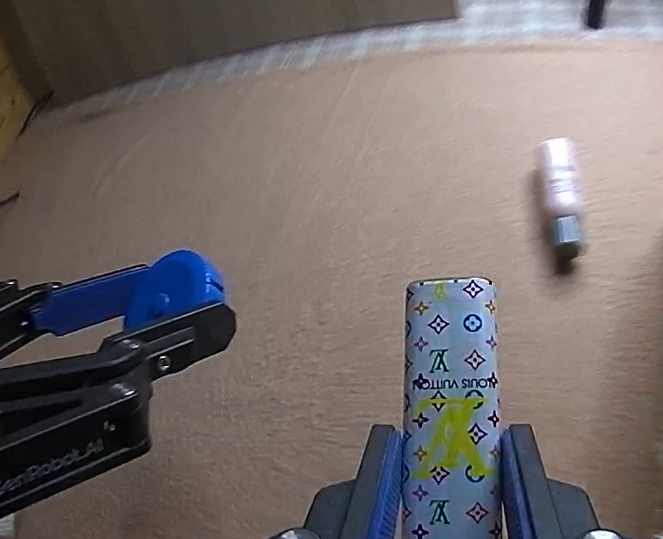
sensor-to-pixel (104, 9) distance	0.52 m
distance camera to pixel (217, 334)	0.19 m
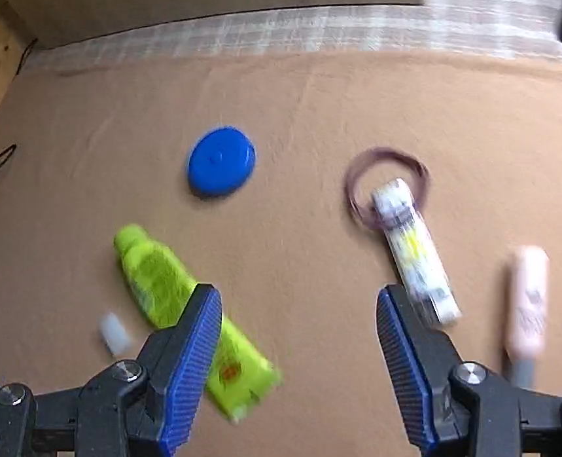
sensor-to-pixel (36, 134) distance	0.43 m
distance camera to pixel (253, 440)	0.22 m
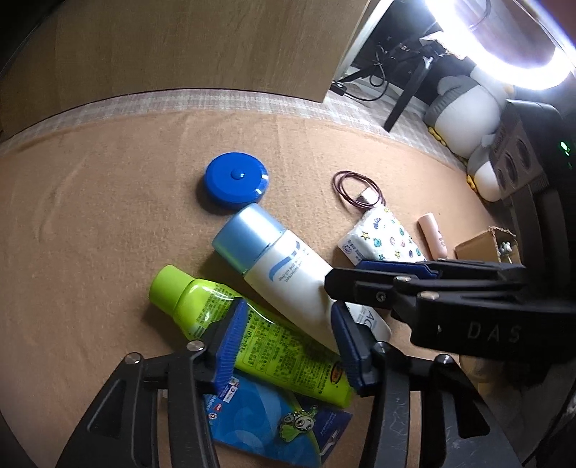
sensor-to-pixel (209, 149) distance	0.17 m
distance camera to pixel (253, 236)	0.13 m
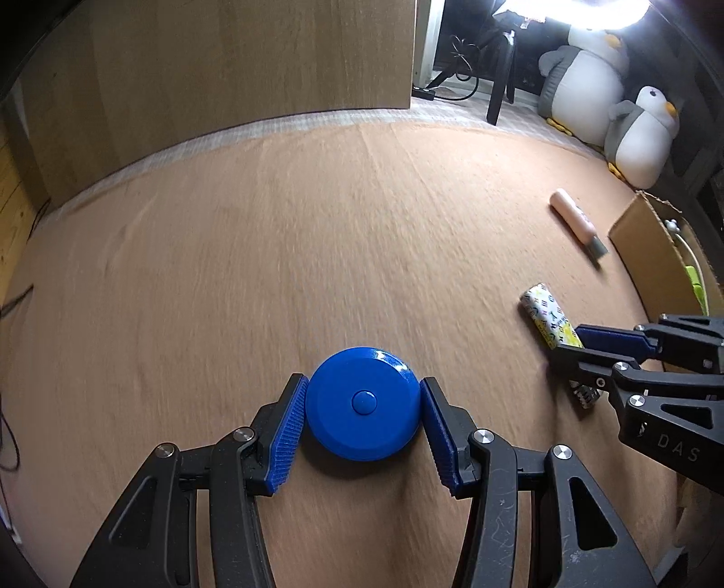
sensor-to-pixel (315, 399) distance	0.11 m
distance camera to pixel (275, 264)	0.15 m
